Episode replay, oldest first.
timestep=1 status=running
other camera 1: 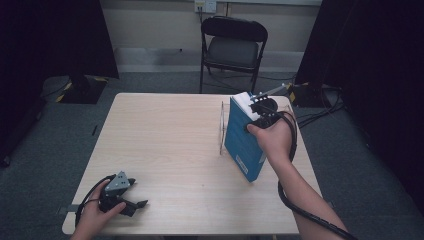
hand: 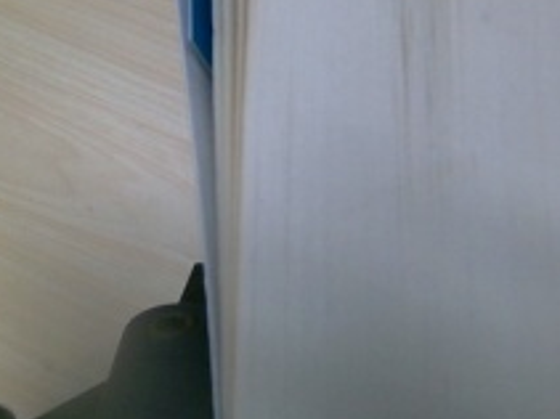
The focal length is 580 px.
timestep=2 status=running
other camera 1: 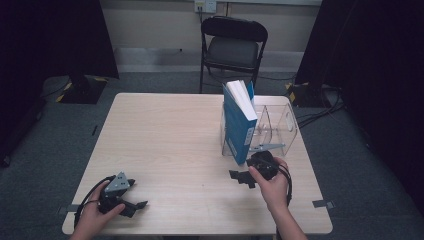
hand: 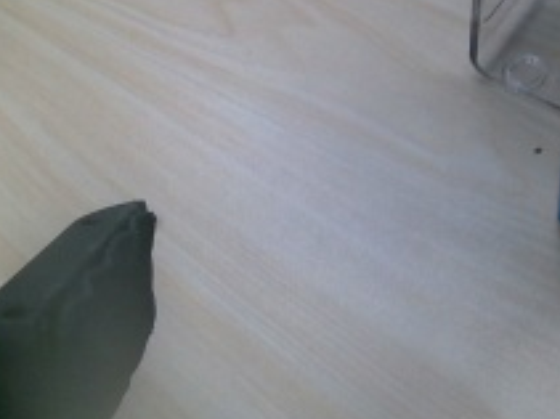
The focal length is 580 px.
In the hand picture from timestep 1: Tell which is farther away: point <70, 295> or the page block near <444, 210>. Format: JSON {"estimate": "point <70, 295>"}
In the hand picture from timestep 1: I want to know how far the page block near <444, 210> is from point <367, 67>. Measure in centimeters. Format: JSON {"estimate_cm": 1.8}
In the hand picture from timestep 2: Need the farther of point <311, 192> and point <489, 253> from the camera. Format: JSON {"estimate": "point <311, 192>"}
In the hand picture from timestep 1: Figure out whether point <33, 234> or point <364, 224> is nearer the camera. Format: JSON {"estimate": "point <364, 224>"}
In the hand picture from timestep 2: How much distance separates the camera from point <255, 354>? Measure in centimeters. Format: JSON {"estimate_cm": 19.6}
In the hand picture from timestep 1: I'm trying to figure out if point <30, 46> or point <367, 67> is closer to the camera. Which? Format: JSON {"estimate": "point <367, 67>"}
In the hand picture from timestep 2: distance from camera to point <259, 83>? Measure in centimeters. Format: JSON {"estimate_cm": 24.4}
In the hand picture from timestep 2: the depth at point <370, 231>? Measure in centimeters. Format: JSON {"estimate_cm": 20.2}
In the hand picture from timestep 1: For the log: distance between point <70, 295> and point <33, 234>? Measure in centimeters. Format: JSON {"estimate_cm": 4.2}
